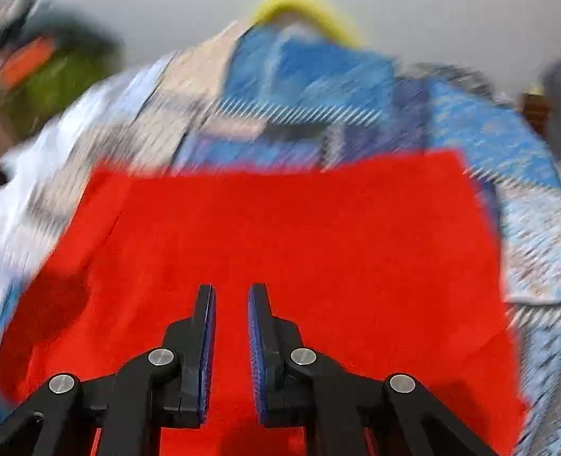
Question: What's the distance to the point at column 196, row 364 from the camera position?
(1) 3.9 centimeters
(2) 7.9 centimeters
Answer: (2) 7.9 centimeters

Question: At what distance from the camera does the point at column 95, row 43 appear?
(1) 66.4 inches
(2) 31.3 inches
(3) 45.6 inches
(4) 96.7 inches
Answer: (3) 45.6 inches

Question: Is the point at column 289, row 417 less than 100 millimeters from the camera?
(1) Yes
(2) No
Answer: (1) Yes

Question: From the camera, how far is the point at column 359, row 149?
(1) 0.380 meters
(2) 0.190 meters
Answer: (1) 0.380 meters

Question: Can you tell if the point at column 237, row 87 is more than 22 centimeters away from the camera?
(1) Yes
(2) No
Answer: (1) Yes

